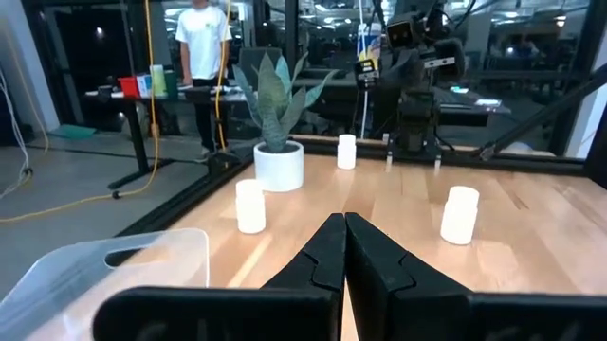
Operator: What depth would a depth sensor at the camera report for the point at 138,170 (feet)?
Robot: 8.9
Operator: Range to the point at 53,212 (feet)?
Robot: 6.8
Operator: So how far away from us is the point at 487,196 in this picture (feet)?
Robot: 1.8
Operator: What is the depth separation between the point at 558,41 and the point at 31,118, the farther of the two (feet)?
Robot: 2.1
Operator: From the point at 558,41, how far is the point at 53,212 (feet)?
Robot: 14.4
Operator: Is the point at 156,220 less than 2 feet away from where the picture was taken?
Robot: Yes.
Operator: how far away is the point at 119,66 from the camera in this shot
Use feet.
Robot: 11.3
